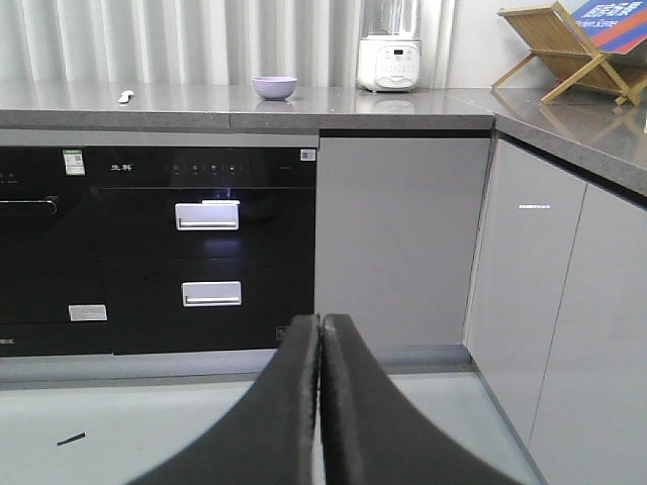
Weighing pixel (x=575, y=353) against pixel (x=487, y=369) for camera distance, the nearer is pixel (x=575, y=353).
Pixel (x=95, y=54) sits 1.82 m from the camera.
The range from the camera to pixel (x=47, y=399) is 1.48 m.
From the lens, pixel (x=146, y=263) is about 1.40 m away.
